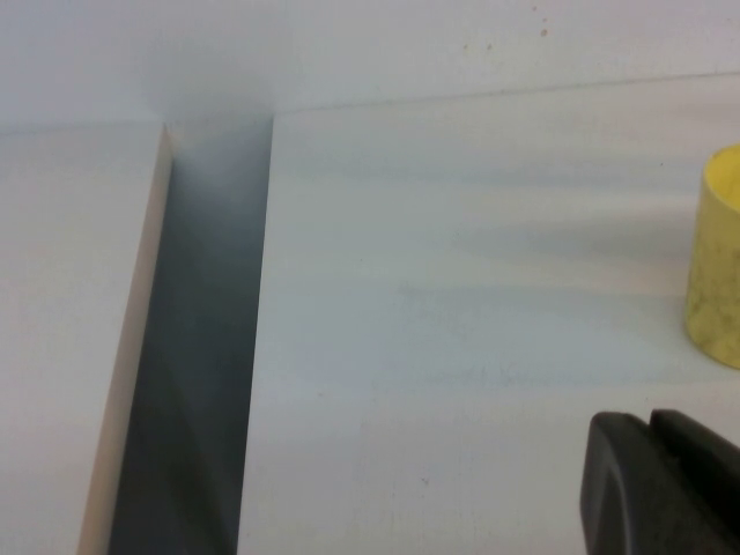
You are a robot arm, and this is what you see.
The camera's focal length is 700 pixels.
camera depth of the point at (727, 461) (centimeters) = 9.2
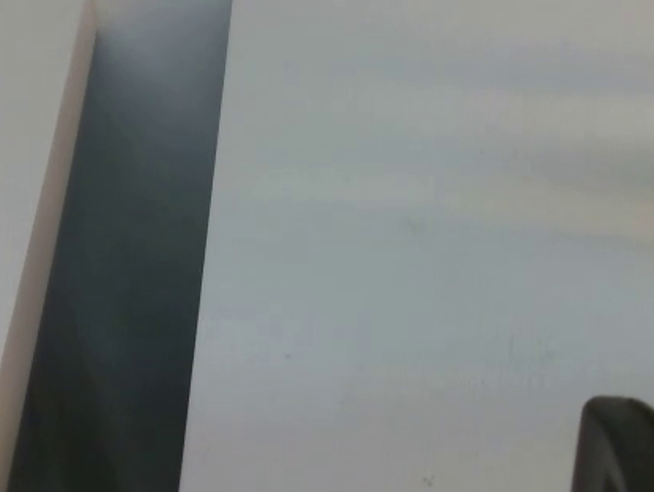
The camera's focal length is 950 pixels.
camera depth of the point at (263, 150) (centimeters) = 41.4
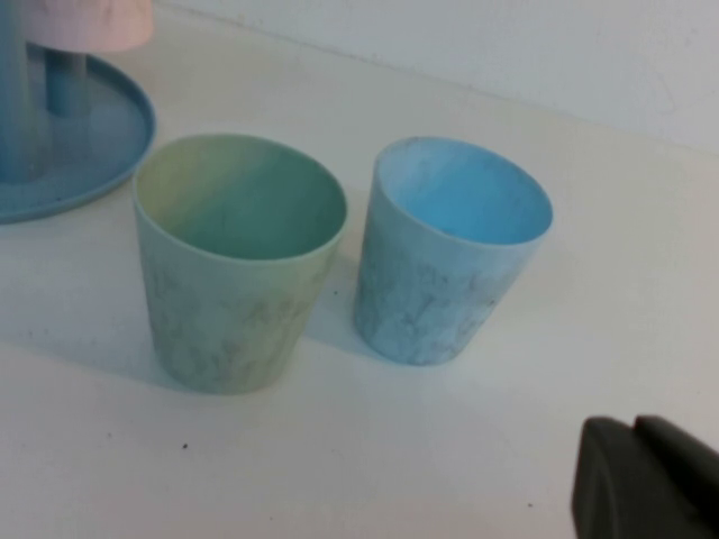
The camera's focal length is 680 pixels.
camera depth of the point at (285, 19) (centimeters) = 54.2
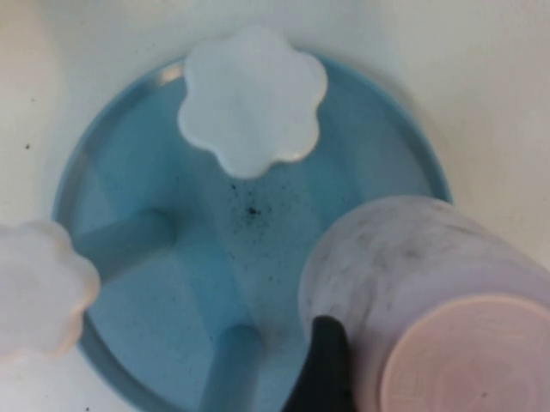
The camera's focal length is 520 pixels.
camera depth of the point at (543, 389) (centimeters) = 10.8
